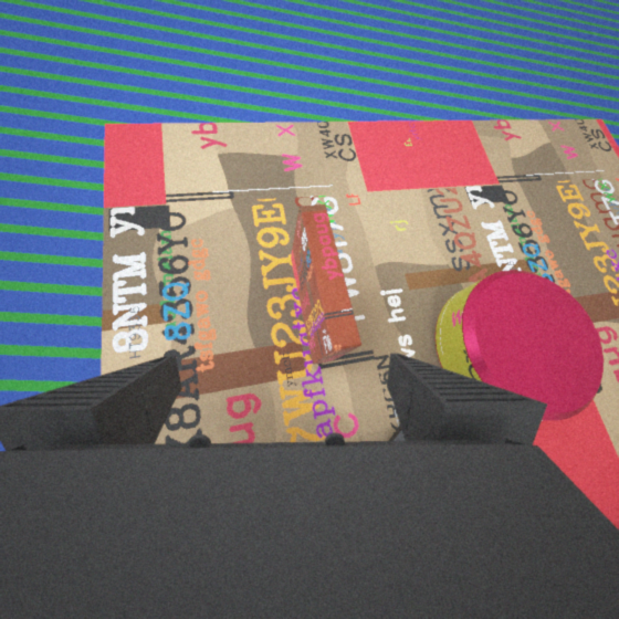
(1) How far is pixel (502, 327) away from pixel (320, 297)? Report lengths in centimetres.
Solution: 10.5 cm
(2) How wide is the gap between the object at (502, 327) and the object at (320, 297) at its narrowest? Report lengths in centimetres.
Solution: 6.5 cm
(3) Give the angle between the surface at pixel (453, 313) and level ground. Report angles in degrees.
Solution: 90°
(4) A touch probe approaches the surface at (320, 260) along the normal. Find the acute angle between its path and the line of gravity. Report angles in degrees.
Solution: 1°
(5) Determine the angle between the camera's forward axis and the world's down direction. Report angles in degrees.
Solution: 19°
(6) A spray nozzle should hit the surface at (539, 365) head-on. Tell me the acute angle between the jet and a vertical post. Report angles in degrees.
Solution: 0°
